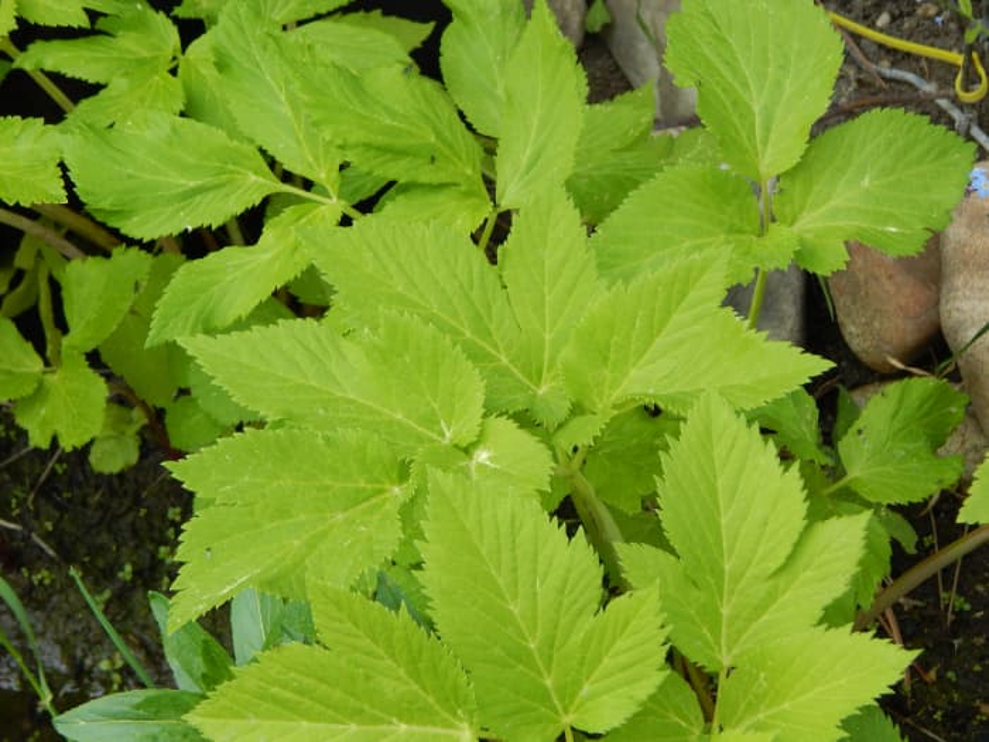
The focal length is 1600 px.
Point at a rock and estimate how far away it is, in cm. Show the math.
Location: (887, 304)
Edge pixels: (875, 369), (896, 257)
Apparent size = √((896 − 875)² + (369 − 257)²) = 114 px
Actual size ≈ 4.5 cm
Distance from the camera = focal length × actual size / apparent size = 1600 × 4.5 / 114 = 63.2 cm
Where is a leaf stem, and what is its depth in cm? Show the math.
Location: (78, 225)
Edge pixels: (33, 204), (119, 245)
Apparent size = √((119 − 33)² + (245 − 204)²) = 95 px
Actual size ≈ 3.9 cm
Distance from the camera = focal length × actual size / apparent size = 1600 × 3.9 / 95 = 65.7 cm
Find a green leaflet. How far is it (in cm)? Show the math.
Location: (352, 380)
Edge pixels: (182, 344), (482, 400)
Apparent size = √((482 − 182)² + (400 − 344)²) = 305 px
Actual size ≈ 8.5 cm
Distance from the camera = focal length × actual size / apparent size = 1600 × 8.5 / 305 = 44.6 cm
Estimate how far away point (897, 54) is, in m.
0.694
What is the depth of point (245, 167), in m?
0.535
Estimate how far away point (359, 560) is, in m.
0.439
